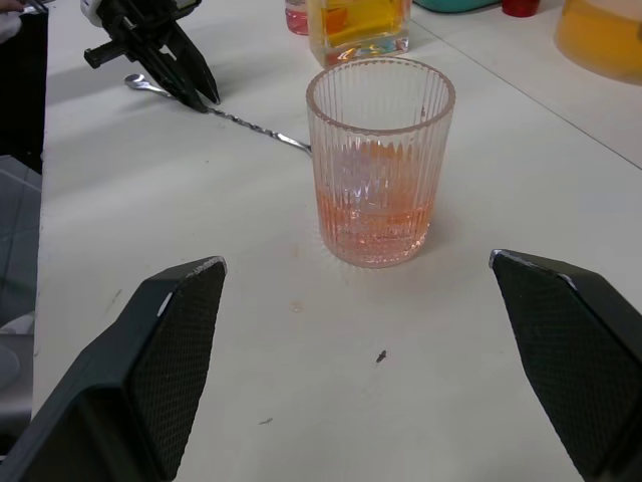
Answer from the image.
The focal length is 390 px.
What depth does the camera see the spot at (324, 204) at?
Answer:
21.5 cm
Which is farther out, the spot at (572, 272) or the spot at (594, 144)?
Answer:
the spot at (594, 144)
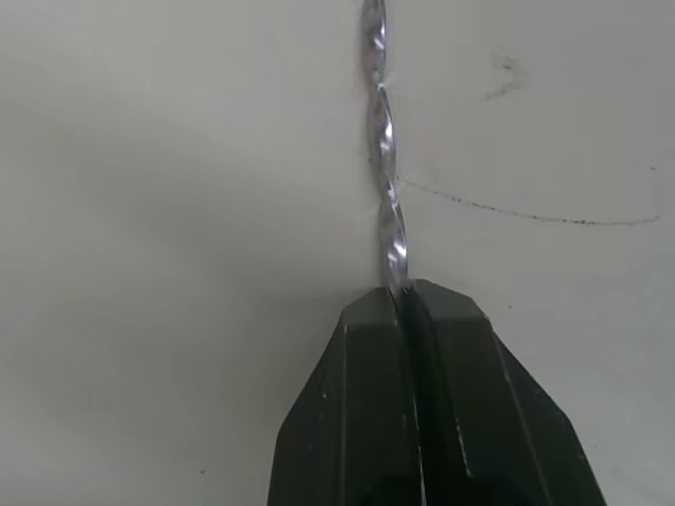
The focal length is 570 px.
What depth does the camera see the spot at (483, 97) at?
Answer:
10.9 cm
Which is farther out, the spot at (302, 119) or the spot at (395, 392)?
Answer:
the spot at (302, 119)
